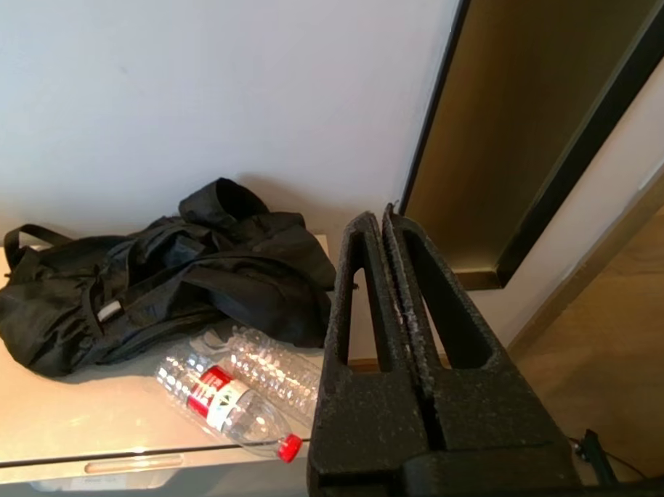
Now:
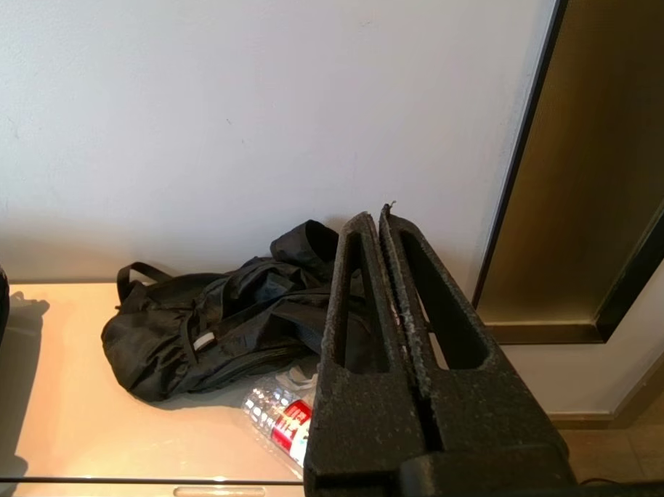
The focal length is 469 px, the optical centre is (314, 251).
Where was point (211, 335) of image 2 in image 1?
[117, 304]
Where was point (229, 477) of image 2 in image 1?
[144, 448]
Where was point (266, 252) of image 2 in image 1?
[174, 212]
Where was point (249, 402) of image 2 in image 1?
[162, 371]
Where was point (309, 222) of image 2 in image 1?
[219, 180]
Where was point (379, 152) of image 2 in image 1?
[293, 106]
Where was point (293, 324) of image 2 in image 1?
[206, 290]
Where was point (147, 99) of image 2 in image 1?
[21, 38]
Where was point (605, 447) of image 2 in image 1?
hidden
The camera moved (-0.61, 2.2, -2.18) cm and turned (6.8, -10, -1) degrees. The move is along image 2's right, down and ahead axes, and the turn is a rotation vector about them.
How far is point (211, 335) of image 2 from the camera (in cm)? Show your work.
Match in image 1: (117, 304)
Lens distortion: small
With the camera's turn undone = (117, 304) rotated by (-6.8, 10, 1) degrees = (203, 354)
Shift in y = 354 - 335 = 19 px
Pixels from centre = 354 - 251 = 103 px
Depth = (focal length × move down - pixels from centre × move ahead) / shift = (469 × 2.2 - 103 × (-2.18)) / 19 = (1031.8 - (-224.54)) / 19 = 1256.34 / 19 = 66.1 cm
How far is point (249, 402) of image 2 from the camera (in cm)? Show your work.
Match in image 1: (162, 371)
Lens distortion: small
With the camera's turn undone = (162, 371) rotated by (-6.8, 10, 1) degrees = (242, 424)
Shift in y = 424 - 402 = 22 px
Pixels from centre = 424 - 251 = 173 px
Depth = (focal length × move down - pixels from centre × move ahead) / shift = (469 × 2.2 - 173 × (-2.18)) / 22 = (1031.8 - (-377.14)) / 22 = 1408.94 / 22 = 64.0 cm
